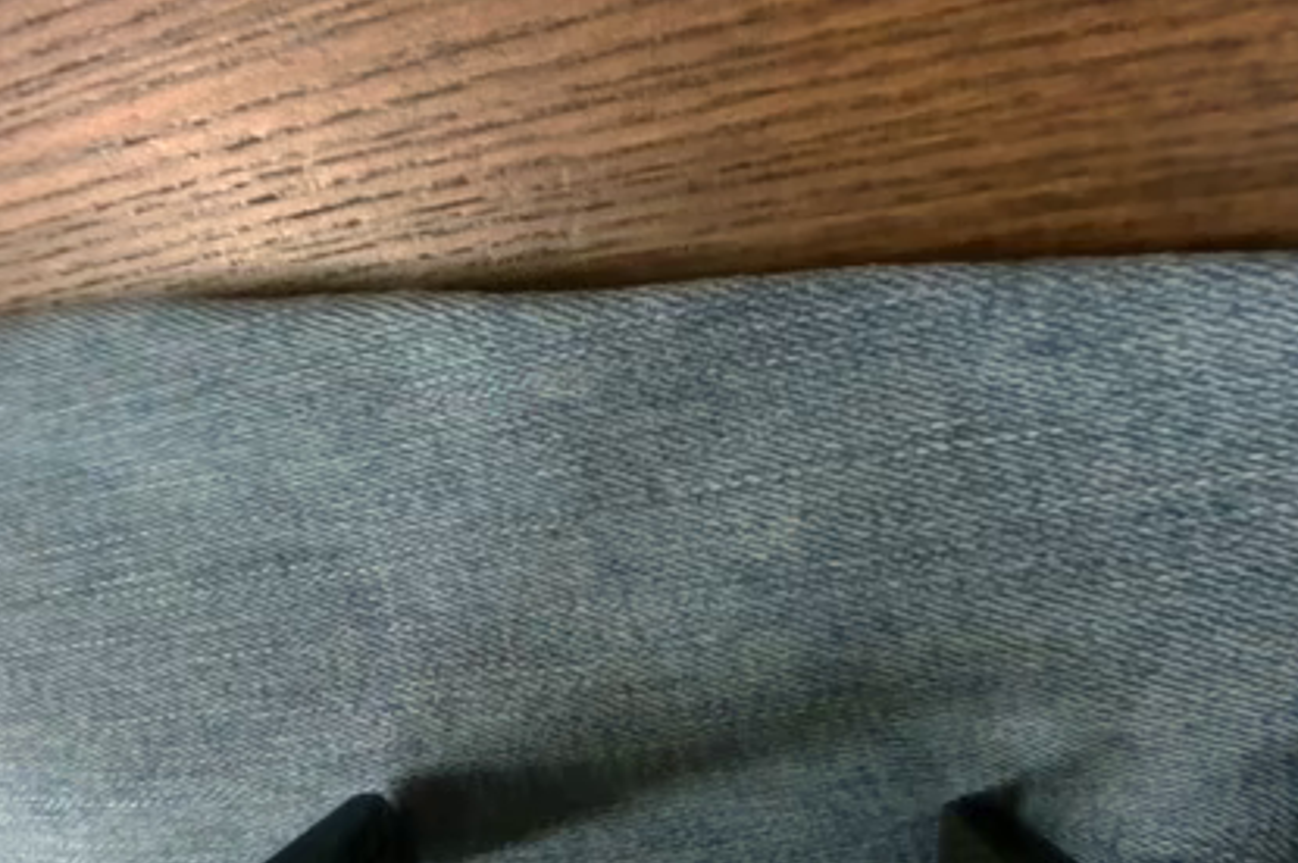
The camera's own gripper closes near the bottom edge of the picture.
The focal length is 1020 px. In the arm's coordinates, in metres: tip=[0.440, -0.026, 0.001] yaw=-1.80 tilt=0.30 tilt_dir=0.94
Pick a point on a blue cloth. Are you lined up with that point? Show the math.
Blue cloth: at (683, 573)
Where the gripper would land: (690, 817)
Gap right in the picture ≈ -0.001 m
Gap up in the picture ≈ 0.025 m
Picture right, in the arm's axes = (cos(yaw), sin(yaw)) = (cos(-1.80), sin(-1.80)) = (-0.227, -0.974)
Picture up, in the arm's axes = (-sin(yaw), cos(yaw)) = (0.974, -0.227)
Move = gap right · picture right + gap up · picture up = -0.001 · (-0.227, -0.974) + 0.025 · (0.974, -0.227) = (0.025, -0.005) m
New position = tip + move = (0.440, -0.026) + (0.025, -0.005) = (0.465, -0.031) m
Length of the move = √(0.025² + (-0.005)²) = 0.025 m
Lined up (within 0.02 m)? 0.025 ≥ 0.02, so no
